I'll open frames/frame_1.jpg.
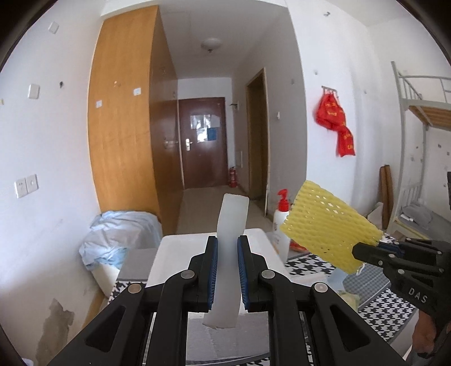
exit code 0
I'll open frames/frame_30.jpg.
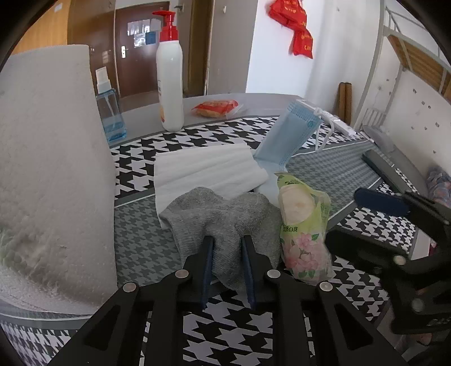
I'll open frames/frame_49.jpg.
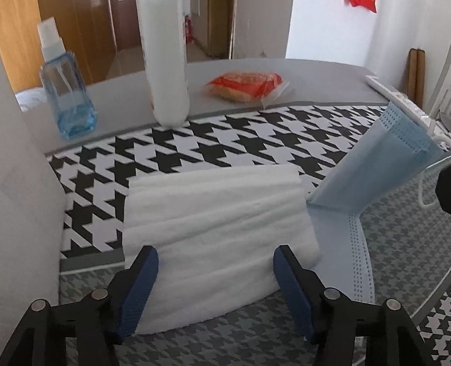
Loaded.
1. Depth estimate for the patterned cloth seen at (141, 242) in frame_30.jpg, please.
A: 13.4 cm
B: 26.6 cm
A
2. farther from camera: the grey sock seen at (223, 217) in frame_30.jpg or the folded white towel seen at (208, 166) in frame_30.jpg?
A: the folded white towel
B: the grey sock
A
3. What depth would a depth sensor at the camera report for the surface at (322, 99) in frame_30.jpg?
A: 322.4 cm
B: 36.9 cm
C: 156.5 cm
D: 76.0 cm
C
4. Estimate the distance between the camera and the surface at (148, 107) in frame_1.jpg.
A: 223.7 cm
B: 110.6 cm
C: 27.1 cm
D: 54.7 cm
B
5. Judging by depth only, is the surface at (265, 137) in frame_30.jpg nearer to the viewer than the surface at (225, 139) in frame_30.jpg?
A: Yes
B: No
A
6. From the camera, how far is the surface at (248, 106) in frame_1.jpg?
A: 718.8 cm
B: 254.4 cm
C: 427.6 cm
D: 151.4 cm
B
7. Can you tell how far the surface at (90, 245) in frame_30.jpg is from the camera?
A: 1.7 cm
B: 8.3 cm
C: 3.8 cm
B
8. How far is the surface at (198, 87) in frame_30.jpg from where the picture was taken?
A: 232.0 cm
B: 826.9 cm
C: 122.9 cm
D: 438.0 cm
A
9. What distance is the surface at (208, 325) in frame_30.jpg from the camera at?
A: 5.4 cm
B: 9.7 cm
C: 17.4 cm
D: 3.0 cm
B
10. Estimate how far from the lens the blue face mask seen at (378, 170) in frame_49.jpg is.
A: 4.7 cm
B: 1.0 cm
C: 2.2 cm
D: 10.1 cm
D
